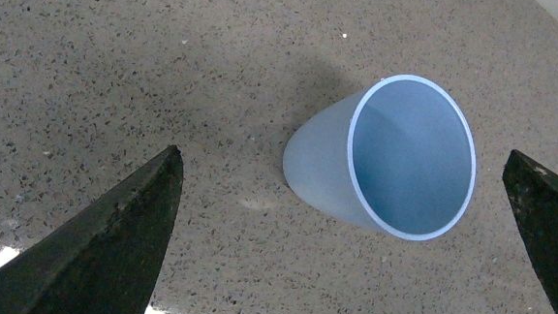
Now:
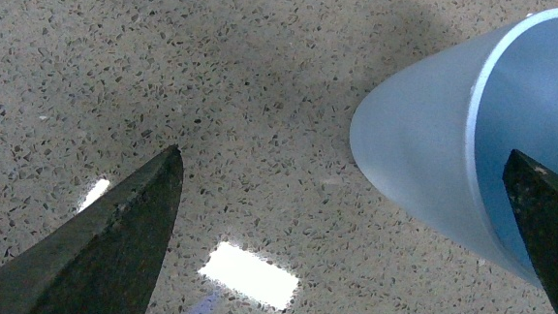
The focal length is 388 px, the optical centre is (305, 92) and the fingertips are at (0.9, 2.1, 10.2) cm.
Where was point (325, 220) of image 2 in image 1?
[265, 229]
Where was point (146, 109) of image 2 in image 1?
[128, 145]
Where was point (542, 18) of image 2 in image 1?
[389, 81]
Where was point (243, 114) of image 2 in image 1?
[203, 149]
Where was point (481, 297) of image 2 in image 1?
[385, 285]
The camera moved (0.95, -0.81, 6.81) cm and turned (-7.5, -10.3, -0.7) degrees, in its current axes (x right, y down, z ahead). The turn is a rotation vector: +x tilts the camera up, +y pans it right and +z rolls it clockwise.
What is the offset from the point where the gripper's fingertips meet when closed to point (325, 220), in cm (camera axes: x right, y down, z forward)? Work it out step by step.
In image 1: (265, 229)
Lens distortion: small
With the camera's turn undone = (265, 229) rotated by (7.5, 10.3, 0.7) degrees = (334, 174)
Parallax in y = 174 − 220 = -46 px
Pixels from centre = 174 − 92 = 82 px
Depth = (focal length × move down − pixels from centre × move ahead) / parallax = (388 × (-0.81) − 82 × 6.81) / (-46) = (-314.28 − 558.42) / (-46) = -872.7 / (-46) = 19.0 cm
Right of the camera = (x − centre x) × depth / focal length = (325 − 305) × 19.0 / 388 = 1.0 cm
Down from the camera = (y − centre y) × depth / focal length = (220 − 92) × 19.0 / 388 = 6.3 cm
Offset = (right, down, depth) − fingertips = (1.0, 6.3, 19.0) − (0.9, 2.1, 10.2) = (0.1, 4.2, 8.8) cm
Would the fingertips close on that exact spot? no
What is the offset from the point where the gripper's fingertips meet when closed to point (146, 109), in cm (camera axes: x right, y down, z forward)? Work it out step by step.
In image 1: (128, 145)
Lens distortion: small
With the camera's turn undone = (128, 145) rotated by (7.5, 10.3, 0.7) degrees = (208, 90)
Parallax in x = 208 − 146 = 62 px
Pixels from centre = 208 − 305 = -97 px
Depth = (focal length × move right − pixels from centre × move ahead) / parallax = (388 × 0.95 − (-97) × 6.81) / 62 = (368.6 − (-660.57)) / 62 = 1029.17 / 62 = 16.6 cm
Right of the camera = (x − centre x) × depth / focal length = (146 − 305) × 16.6 / 388 = -6.8 cm
Down from the camera = (y − centre y) × depth / focal length = (109 − 92) × 16.6 / 388 = 0.7 cm
Offset = (right, down, depth) − fingertips = (-6.8, 0.7, 16.6) − (0.9, 2.1, 10.2) = (-7.7, -1.4, 6.4) cm
Would the fingertips close on that exact spot? no
